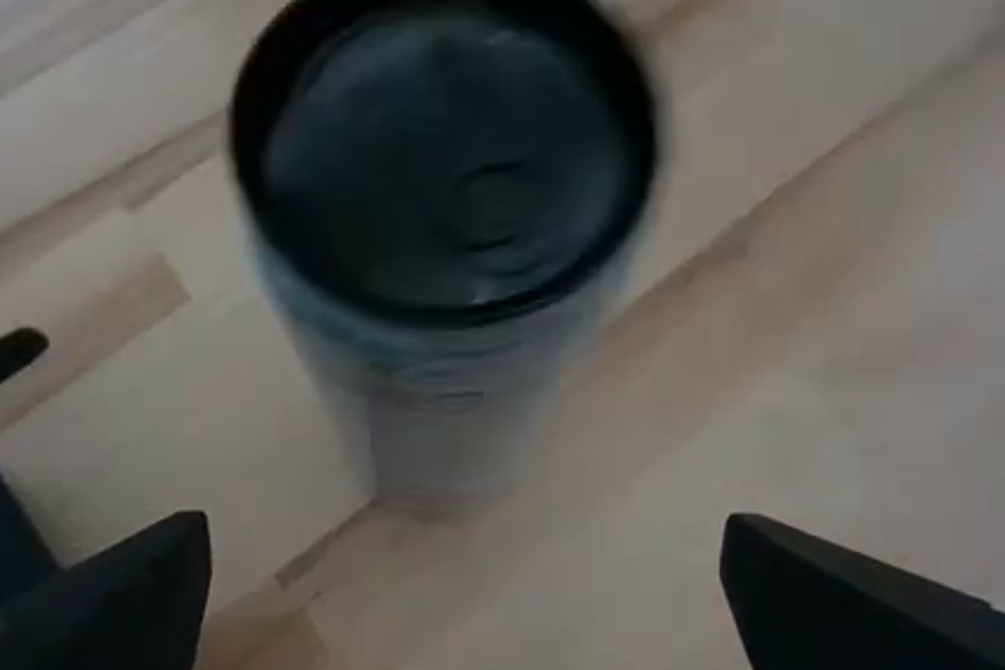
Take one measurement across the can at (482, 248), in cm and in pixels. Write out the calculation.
Physical span ≈ 4.5 cm
Edges: (255, 248), (626, 248)
Span in pixels = 626 - 255 = 371 px
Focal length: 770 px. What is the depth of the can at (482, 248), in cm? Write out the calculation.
Depth = focal length · physical span / span in pixels = 770 · 4.5 / 371 = 9.3 cm
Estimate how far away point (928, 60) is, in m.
0.278
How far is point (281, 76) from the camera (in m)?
0.096
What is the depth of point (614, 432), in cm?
24.5
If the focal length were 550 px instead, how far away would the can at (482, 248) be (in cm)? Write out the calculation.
Depth = focal length · physical span / span in pixels = 550 · 4.5 / 371 = 6.7 cm
